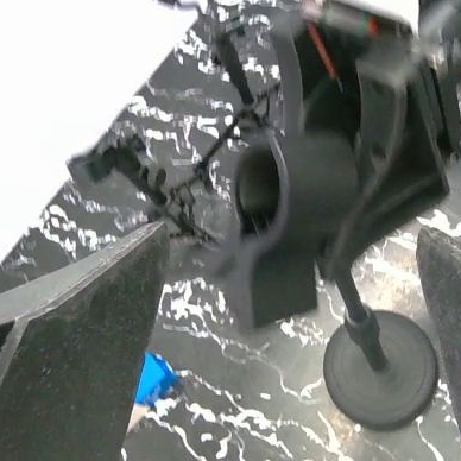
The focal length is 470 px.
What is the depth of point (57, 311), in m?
0.081
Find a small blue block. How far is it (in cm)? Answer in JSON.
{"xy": [159, 378], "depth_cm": 46.6}
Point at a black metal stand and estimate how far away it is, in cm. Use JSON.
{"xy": [381, 360], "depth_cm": 42.5}
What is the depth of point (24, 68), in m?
0.578
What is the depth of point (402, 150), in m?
0.217
